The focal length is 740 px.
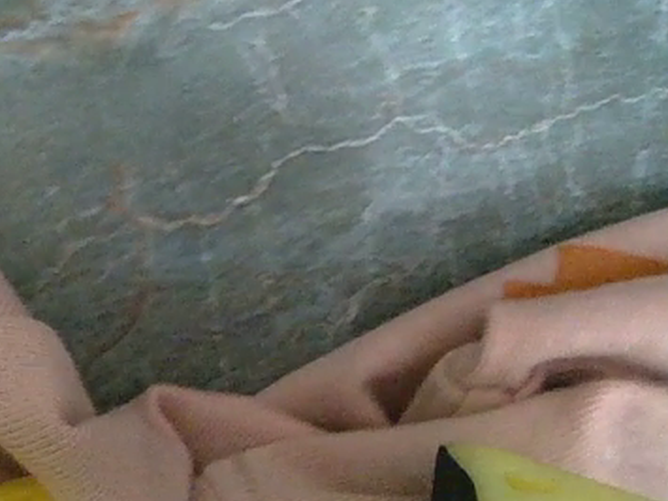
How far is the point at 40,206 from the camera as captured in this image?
0.297 ft

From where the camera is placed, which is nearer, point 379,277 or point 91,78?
point 91,78

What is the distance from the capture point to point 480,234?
11.3 centimetres

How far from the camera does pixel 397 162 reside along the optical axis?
10.4 centimetres

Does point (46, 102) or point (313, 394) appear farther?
point (313, 394)

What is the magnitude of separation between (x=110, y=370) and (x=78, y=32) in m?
0.047

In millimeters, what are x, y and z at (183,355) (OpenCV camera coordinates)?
(-22, 15, 106)

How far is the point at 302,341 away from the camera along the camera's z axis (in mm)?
111

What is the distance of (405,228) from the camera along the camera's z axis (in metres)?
0.108

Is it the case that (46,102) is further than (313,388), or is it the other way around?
(313,388)

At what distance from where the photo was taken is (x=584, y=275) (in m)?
0.114

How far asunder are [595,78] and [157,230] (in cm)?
6.5

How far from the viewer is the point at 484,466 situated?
85mm

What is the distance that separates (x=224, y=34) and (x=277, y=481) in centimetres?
5.7

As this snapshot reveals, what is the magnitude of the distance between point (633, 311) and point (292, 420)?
51mm

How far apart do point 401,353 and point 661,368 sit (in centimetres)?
3.6

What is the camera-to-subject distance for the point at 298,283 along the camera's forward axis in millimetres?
107

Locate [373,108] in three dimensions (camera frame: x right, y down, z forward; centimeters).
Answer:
(0.5, -1.9, 9.9)

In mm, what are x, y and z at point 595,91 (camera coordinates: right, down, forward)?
(37, -23, 109)

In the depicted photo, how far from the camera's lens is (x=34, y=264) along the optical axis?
0.094m

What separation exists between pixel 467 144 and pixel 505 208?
13 mm
